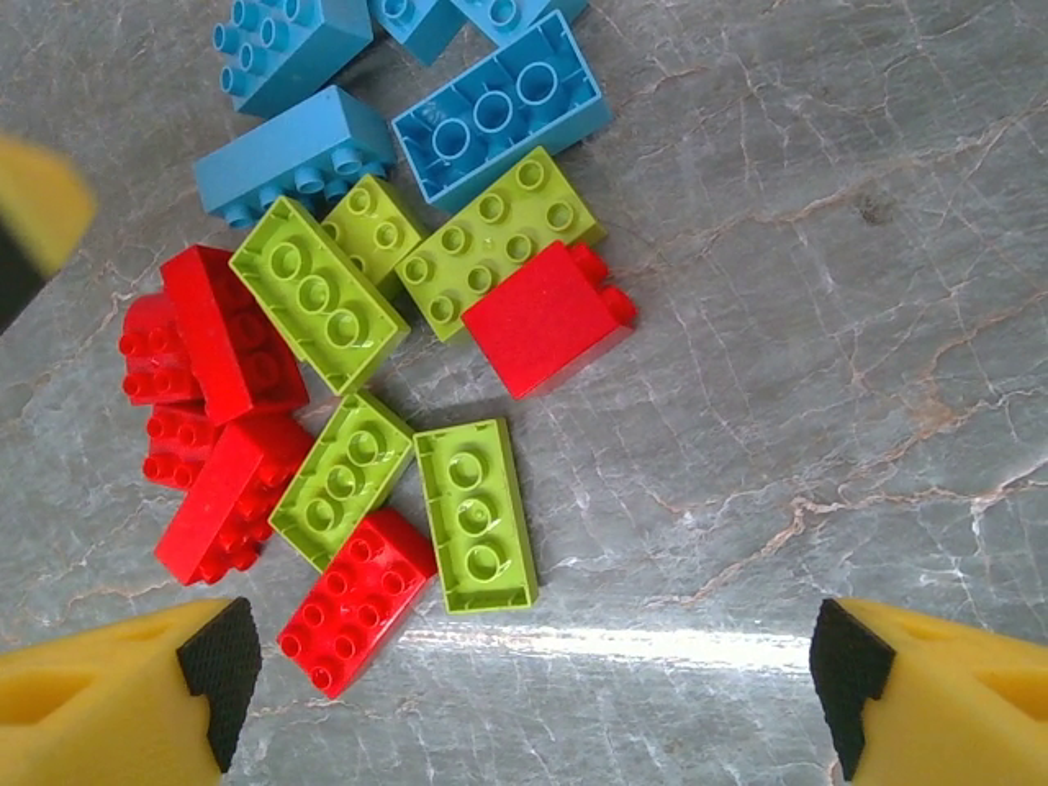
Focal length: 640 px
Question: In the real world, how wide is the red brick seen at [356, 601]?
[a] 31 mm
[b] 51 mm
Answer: a

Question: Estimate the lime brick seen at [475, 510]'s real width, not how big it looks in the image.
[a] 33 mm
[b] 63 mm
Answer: a

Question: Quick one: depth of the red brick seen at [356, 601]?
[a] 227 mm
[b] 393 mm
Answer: a

